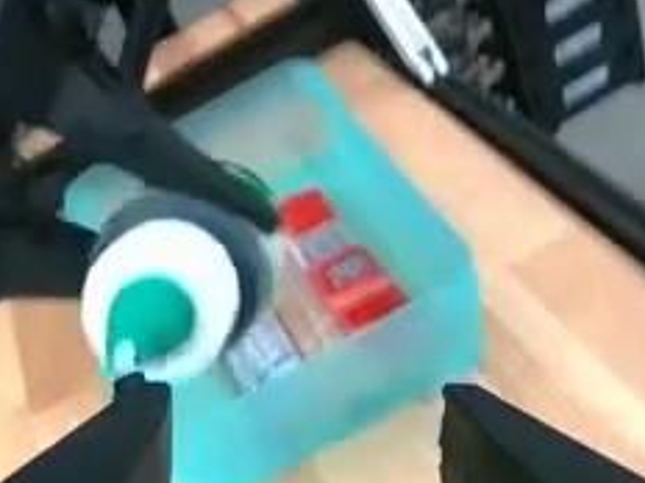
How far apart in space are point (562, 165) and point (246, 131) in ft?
0.69

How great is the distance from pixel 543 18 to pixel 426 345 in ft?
1.43

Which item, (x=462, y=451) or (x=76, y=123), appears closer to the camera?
(x=462, y=451)

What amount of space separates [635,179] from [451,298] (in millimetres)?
1375

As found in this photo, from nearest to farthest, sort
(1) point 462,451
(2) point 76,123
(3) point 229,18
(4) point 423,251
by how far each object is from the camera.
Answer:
(1) point 462,451 → (2) point 76,123 → (4) point 423,251 → (3) point 229,18

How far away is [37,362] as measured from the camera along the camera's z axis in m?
0.58

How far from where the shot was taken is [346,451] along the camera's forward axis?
1.459 ft

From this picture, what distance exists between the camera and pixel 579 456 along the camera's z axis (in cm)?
8.7

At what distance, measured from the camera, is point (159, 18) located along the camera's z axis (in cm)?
66.8

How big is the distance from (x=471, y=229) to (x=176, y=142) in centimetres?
34.5

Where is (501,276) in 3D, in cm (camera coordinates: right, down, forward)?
(9.4, 1.9, 49.6)

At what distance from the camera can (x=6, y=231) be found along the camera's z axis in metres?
0.21

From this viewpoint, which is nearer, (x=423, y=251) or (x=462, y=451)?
(x=462, y=451)

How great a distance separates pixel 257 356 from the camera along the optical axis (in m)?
0.49

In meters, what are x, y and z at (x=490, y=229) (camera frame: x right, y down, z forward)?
(0.094, -0.007, 0.527)

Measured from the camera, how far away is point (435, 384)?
451 mm

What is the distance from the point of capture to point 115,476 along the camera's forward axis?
76 millimetres

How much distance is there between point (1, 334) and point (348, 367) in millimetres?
312

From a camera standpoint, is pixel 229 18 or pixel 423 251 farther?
pixel 229 18

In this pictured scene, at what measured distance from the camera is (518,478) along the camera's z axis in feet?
0.28

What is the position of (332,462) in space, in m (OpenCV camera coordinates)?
(0.004, 0.109, 0.442)

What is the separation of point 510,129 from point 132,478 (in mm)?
528

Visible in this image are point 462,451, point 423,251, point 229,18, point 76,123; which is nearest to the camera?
point 462,451
